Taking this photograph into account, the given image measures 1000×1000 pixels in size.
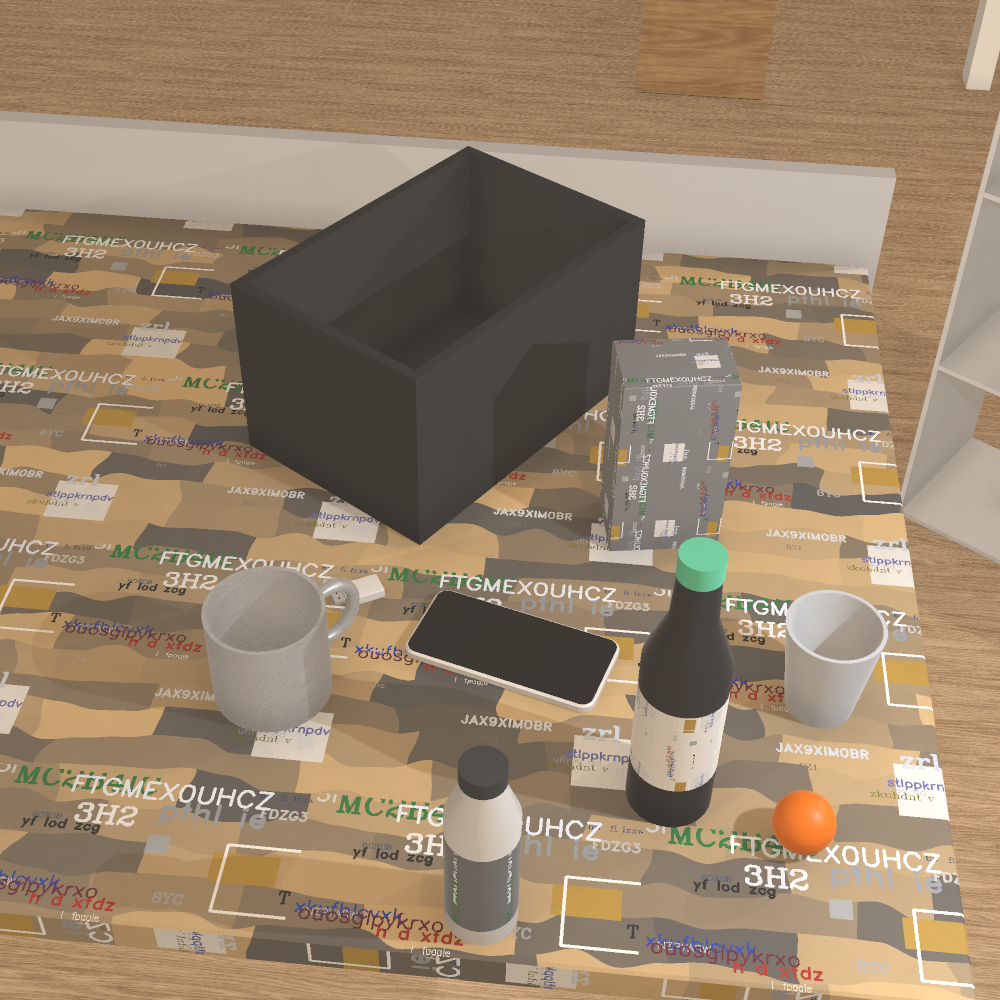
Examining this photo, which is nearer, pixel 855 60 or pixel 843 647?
pixel 843 647

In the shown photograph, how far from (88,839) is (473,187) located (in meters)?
0.697

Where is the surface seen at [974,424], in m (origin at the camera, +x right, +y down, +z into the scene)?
(0.844, -0.134, 2.673)

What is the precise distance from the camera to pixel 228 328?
146.0cm

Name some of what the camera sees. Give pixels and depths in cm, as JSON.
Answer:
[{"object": "ball", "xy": [804, 822], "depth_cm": 99.0}, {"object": "cup", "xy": [832, 636], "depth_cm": 110.9}]

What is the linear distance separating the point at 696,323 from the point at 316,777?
0.647 metres

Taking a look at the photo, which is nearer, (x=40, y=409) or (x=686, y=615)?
(x=686, y=615)

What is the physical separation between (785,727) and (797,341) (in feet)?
1.606

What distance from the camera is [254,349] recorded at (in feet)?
4.081

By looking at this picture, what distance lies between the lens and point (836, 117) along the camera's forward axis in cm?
361.8

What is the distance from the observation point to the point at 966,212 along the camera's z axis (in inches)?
129.88

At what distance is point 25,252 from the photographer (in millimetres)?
1555

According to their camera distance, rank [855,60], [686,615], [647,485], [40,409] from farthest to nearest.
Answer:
[855,60] → [40,409] → [647,485] → [686,615]

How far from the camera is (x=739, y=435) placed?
4.432ft

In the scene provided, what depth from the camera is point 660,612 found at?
3.885ft

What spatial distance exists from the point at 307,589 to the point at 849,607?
0.394m

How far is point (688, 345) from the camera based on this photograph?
1165 millimetres

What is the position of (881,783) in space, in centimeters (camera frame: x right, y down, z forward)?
(27.0, 20.0, 106.3)
